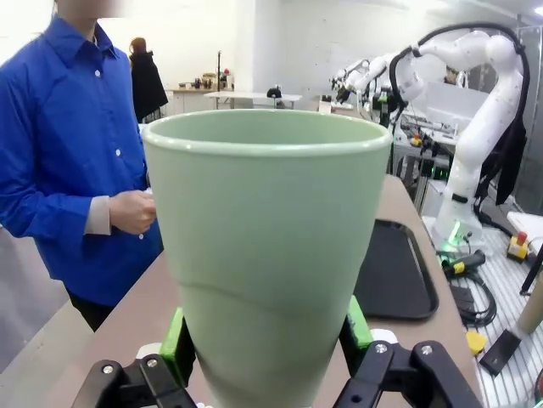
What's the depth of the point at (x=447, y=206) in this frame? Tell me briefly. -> It's 90.6 cm away.
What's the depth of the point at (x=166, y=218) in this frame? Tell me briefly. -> It's 7.5 cm away.
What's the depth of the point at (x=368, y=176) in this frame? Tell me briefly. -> It's 6.8 cm away.
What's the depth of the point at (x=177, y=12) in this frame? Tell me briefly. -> It's 438.9 cm away.
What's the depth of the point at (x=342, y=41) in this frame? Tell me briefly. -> It's 474.4 cm away.
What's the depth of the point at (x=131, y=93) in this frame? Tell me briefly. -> It's 65.4 cm away.
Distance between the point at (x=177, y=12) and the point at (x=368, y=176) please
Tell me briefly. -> roughly 569.7 cm
